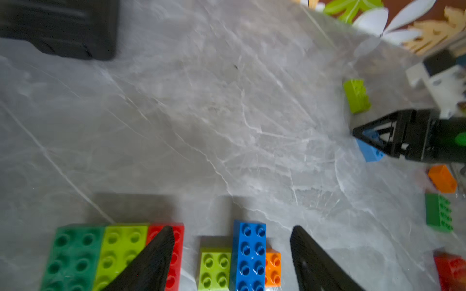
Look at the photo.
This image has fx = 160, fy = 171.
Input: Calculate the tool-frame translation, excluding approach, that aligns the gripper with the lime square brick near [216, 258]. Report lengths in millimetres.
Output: 17 mm to the left, then 92 mm down
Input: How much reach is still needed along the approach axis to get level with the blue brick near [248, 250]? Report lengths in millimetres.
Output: 41 mm
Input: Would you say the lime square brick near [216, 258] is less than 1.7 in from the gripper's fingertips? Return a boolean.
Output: false
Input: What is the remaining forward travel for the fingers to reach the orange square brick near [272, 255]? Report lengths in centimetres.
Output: 5.5 cm
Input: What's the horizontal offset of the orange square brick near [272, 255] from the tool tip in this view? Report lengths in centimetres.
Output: 4.8 cm to the right
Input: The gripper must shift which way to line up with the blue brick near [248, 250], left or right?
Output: right
